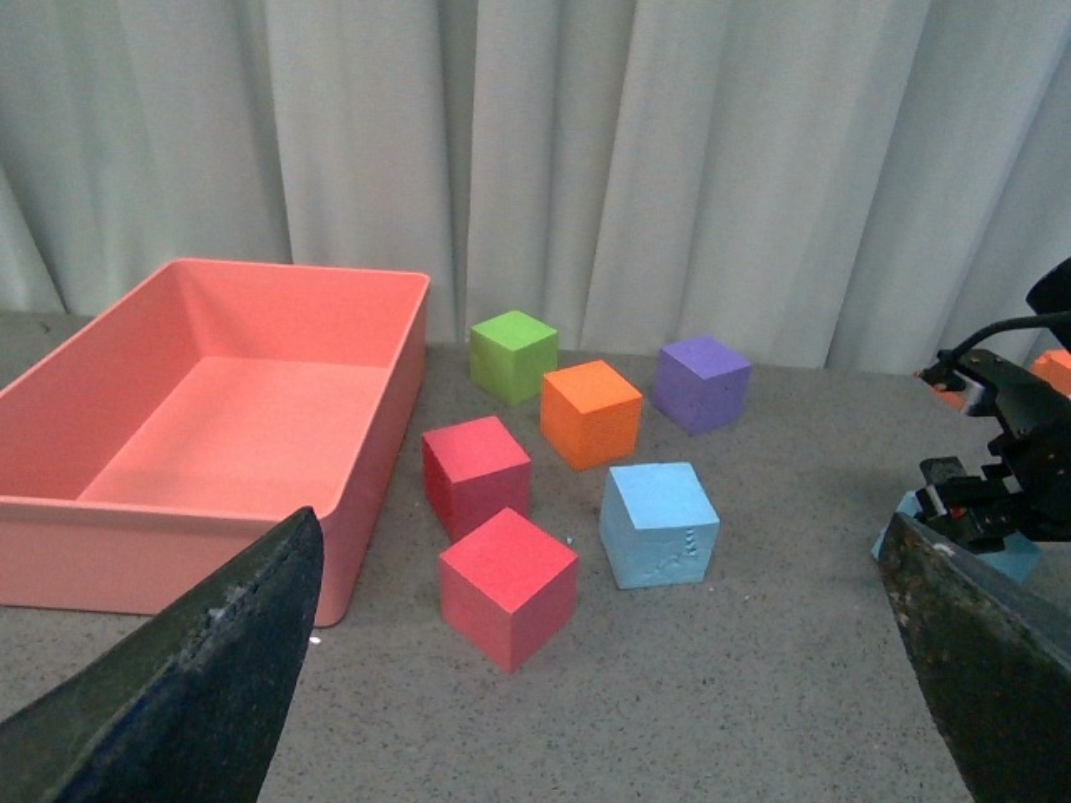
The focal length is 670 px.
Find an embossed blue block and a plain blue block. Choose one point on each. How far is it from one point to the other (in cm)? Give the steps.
Embossed blue block: pixel (660, 522), depth ≈ 42.2 cm
Plain blue block: pixel (1021, 556), depth ≈ 40.5 cm
Offset across the image ≈ 21.9 cm
Depth offset = 42.2 − 40.5 = 1.7 cm
Distance = √(offset across the image² + depth offset²) = √(21.9² + 1.7²) = 22.0 cm
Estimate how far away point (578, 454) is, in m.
0.543
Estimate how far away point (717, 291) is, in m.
0.687
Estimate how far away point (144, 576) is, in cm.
38.0
